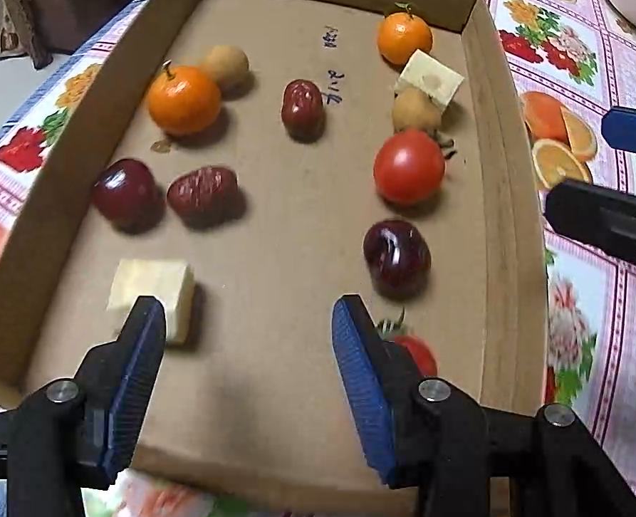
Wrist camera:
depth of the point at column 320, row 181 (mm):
205
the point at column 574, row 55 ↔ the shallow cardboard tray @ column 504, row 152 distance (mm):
174
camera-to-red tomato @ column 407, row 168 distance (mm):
184
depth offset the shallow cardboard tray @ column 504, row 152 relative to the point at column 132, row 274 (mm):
57
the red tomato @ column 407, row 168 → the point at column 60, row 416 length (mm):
160
